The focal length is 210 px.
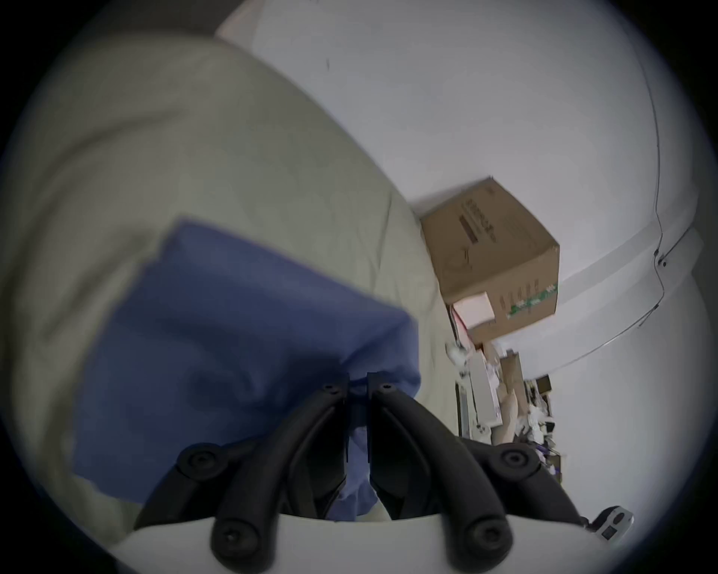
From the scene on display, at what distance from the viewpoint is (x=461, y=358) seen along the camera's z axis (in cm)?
55.1

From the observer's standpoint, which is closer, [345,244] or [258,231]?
[258,231]

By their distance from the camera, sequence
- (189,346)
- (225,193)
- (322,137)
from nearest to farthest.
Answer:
(189,346) < (225,193) < (322,137)

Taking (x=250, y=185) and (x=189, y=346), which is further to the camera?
(x=250, y=185)

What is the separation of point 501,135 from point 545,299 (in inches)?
32.35

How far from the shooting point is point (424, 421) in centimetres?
6.2

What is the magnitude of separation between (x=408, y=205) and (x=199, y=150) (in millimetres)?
1035

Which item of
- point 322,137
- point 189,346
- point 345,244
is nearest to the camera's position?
point 189,346

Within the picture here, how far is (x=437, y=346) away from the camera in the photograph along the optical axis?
48.2cm

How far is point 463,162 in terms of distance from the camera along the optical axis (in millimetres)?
876

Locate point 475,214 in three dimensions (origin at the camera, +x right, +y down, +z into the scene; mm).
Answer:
(544, -345, 869)

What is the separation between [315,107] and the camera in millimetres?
538

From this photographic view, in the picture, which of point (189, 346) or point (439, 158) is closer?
point (189, 346)

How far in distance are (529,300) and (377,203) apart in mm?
755

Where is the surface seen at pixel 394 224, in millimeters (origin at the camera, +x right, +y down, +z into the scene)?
(101, -184, 592)

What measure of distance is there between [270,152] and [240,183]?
104mm

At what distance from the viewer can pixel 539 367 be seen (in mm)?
1902

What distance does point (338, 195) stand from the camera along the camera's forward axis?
361mm

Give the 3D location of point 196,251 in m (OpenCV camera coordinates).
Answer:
(-0.111, -0.025, 0.117)

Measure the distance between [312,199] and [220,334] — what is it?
22.8 centimetres

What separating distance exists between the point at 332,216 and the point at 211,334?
24.7cm

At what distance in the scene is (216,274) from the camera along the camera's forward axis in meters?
0.12

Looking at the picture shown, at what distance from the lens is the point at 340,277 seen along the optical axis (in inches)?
10.21
